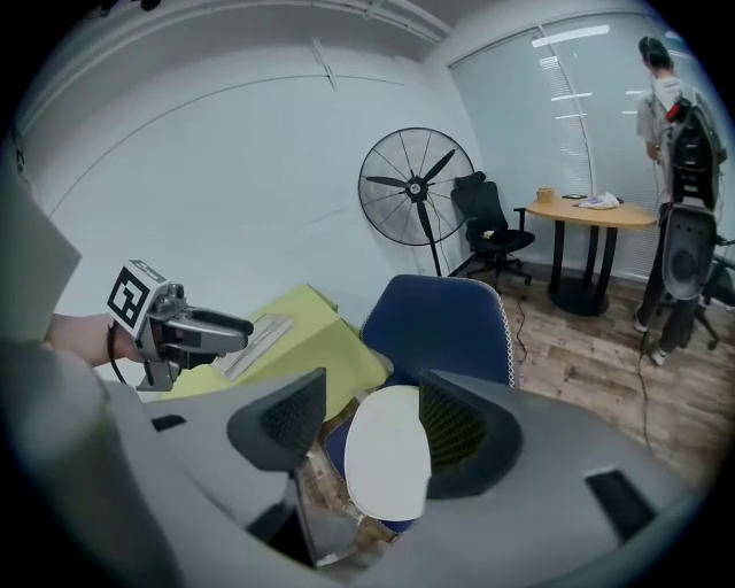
further back: the spot at column 484, row 204 or the spot at column 362, row 445 = spot at column 484, row 204
estimated depth of the spot at column 501, row 369 (cm) = 25.7
measured depth of the spot at column 492, row 206 (cm) = 151.8
line length the spot at column 492, row 206 to the spot at column 501, row 369 (cm) = 194.1
the spot at column 323, row 206 observed depth (cm) = 104.3
